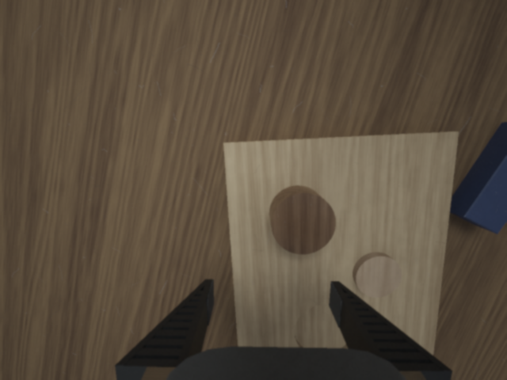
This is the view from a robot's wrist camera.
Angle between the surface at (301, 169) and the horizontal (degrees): 0 deg
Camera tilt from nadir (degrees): 12 deg
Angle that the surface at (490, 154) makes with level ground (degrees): 90 deg
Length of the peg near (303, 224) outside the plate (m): 0.026 m
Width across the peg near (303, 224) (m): 0.041 m
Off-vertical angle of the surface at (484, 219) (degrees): 90 deg
